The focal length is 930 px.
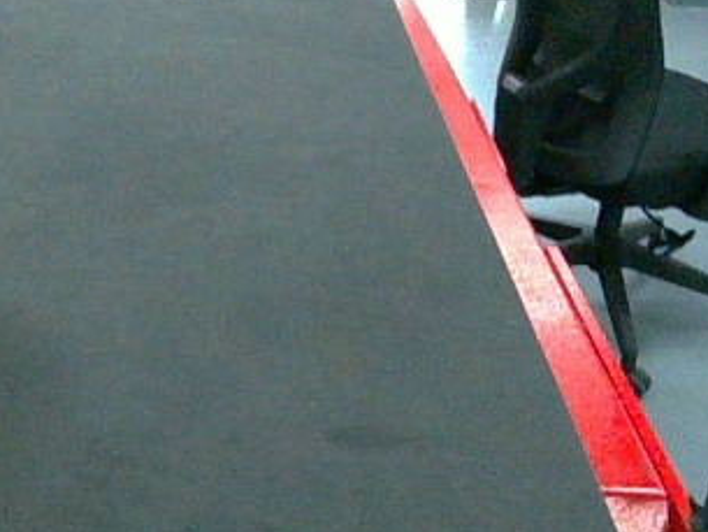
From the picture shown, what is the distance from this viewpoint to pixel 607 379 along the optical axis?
1.669 ft

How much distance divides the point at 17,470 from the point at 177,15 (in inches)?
29.51

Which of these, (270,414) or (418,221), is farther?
(418,221)

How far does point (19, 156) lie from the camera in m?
0.70

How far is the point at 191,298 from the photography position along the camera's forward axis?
21.14 inches

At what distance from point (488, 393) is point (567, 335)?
83mm

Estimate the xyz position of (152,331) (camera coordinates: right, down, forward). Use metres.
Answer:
(-0.112, 0.036, 0.504)

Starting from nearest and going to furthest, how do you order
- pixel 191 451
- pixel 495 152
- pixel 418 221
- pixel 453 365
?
pixel 191 451, pixel 453 365, pixel 418 221, pixel 495 152

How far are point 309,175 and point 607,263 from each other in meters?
1.48

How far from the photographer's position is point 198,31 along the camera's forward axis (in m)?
1.00

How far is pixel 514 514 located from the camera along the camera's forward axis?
41.0cm

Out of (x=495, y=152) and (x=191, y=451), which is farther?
(x=495, y=152)

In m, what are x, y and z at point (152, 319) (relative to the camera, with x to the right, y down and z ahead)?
(-0.114, 0.030, 0.514)

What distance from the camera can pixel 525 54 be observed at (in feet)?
6.20

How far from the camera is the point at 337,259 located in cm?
59.3

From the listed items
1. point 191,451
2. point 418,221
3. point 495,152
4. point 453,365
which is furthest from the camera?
point 495,152

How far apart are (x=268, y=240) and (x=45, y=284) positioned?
0.15 m

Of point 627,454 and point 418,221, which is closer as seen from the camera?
point 627,454

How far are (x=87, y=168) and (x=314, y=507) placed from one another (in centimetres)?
38.6

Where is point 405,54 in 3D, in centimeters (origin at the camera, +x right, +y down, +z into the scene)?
(4.9, -21.5, 96.8)

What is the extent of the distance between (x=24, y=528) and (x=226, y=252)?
0.830 ft

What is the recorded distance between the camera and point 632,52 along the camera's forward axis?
162.9cm

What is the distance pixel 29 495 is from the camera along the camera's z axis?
38.8cm
